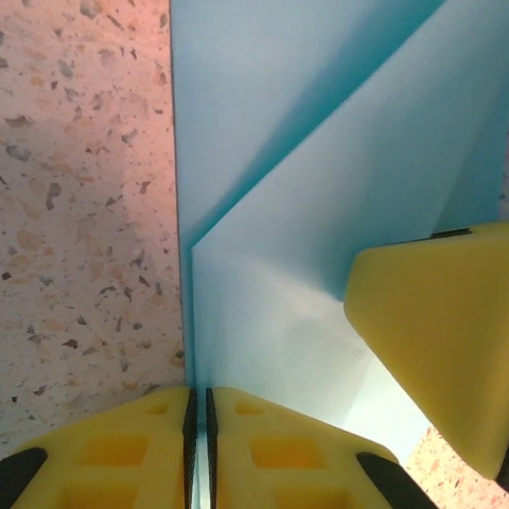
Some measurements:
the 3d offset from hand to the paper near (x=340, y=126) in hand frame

right: 3.2 centimetres, up: 5.6 centimetres and forward: 3.2 centimetres

